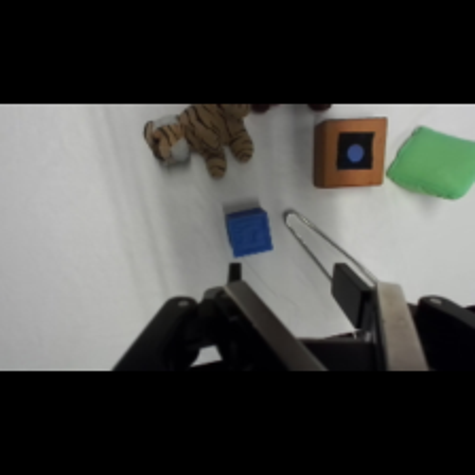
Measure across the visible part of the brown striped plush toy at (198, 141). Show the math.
Physical span ~ 13.5 cm
Opposite edges: (147, 141), (251, 141)
Apparent span = 251 - 147 = 104 px
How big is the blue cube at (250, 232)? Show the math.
Physical span ~ 5.6 cm
Opposite edges: (229, 237), (268, 228)
Apparent span = sqrt((268 - 229)**2 + (237 - 228)**2) = 40 px
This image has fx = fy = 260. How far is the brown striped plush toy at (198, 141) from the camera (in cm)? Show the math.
Distance from the camera = focal length * physical span / apparent span = 260 * 13.5 / 104 = 33.8 cm
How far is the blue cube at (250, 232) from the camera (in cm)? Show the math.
Distance from the camera = focal length * physical span / apparent span = 260 * 5.6 / 40 = 36.4 cm
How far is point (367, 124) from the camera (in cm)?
34.2
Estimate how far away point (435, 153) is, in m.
0.358
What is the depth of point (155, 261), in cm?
40.6
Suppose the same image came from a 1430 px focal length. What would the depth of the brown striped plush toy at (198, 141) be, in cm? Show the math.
Distance from the camera = focal length * physical span / apparent span = 1430 * 13.5 / 104 = 185.6 cm
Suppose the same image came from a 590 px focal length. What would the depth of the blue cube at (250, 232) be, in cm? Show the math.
Distance from the camera = focal length * physical span / apparent span = 590 * 5.6 / 40 = 82.6 cm
